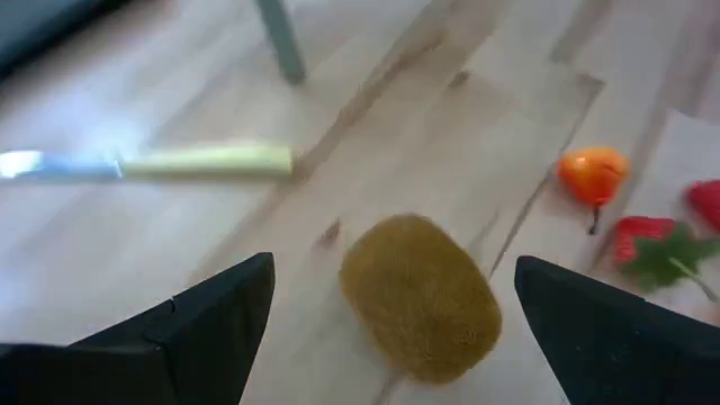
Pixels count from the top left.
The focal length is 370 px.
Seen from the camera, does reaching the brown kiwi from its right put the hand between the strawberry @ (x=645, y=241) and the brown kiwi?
yes
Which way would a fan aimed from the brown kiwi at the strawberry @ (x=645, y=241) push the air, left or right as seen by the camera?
right
